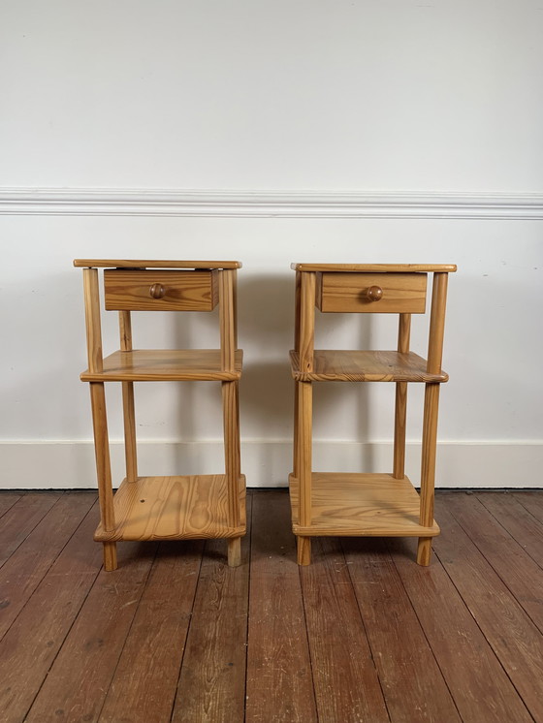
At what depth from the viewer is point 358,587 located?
4.22 feet

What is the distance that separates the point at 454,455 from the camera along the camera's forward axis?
1.82m

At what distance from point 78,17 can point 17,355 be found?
1118 mm

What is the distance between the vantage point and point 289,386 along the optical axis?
1785 millimetres

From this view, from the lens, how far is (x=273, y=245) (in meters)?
1.70

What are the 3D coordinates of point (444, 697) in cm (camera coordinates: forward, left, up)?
(94, -33, -64)

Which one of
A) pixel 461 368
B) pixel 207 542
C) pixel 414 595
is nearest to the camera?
pixel 414 595

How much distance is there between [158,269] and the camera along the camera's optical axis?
49.5 inches

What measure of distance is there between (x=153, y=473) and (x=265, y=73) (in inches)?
55.9

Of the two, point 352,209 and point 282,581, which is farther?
point 352,209

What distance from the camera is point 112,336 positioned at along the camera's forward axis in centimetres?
174

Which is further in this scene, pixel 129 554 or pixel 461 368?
pixel 461 368

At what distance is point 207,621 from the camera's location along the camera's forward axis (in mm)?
1150

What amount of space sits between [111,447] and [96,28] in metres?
1.38

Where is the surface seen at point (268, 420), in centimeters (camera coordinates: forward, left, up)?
(180, 1, -21)

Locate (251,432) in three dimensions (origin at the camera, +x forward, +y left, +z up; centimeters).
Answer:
(181, 7, -26)

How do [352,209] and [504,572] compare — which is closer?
[504,572]

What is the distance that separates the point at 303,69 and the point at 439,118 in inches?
18.7

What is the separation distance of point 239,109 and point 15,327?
3.49ft

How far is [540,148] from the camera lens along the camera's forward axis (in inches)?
65.9

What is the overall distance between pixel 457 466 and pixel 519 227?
2.87 feet

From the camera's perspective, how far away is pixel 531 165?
1.68 meters

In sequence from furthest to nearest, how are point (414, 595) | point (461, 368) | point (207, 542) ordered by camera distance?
1. point (461, 368)
2. point (207, 542)
3. point (414, 595)
